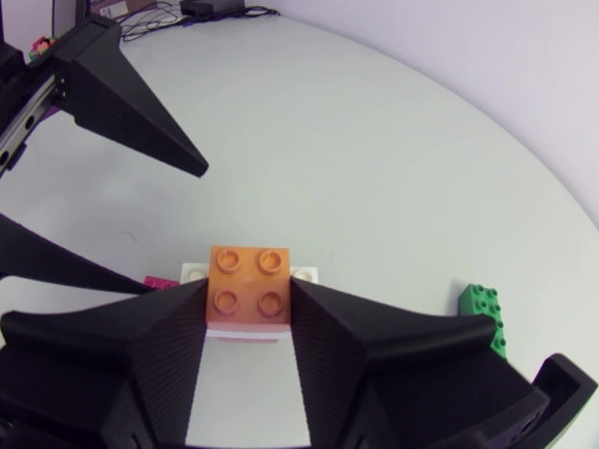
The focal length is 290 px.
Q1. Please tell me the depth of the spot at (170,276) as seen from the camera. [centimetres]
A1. 20.9 centimetres

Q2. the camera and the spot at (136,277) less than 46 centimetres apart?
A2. yes

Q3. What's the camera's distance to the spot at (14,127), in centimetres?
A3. 6.7 centimetres

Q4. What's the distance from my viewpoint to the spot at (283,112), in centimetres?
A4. 34.6 centimetres

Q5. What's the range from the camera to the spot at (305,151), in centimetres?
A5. 30.3 centimetres

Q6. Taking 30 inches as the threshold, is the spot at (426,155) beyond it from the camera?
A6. no

